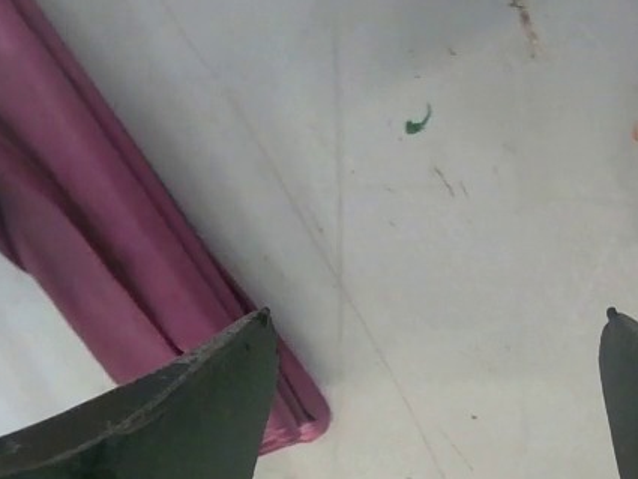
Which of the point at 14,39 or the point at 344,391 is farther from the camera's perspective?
the point at 14,39

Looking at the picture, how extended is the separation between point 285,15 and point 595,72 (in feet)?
0.319

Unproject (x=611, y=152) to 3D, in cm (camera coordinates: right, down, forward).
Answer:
(7.0, -2.1, 14.7)

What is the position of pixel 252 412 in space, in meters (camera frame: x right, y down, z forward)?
(-0.013, 0.035, 0.134)

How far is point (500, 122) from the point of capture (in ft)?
0.539

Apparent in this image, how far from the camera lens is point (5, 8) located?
29.0 centimetres

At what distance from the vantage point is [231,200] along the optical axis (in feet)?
0.859

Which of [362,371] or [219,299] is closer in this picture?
[362,371]

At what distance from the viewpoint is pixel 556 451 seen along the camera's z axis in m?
0.204

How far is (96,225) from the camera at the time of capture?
33.0cm

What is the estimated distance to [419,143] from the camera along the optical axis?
0.610ft

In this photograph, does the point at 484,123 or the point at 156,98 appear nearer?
the point at 484,123

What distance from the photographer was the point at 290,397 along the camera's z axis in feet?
0.919

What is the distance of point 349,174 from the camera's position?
21.2 centimetres

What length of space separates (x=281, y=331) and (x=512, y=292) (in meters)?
0.122

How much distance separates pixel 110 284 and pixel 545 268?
0.234 m

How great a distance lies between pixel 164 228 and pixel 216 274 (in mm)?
29

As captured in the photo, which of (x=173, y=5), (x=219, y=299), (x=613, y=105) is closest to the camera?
(x=613, y=105)

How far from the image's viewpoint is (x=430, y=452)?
25.1 cm

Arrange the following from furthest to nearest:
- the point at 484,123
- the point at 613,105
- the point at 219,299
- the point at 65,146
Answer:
the point at 65,146 → the point at 219,299 → the point at 484,123 → the point at 613,105

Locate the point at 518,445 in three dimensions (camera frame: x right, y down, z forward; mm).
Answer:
(69, 72, 215)

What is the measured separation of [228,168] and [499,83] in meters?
0.123
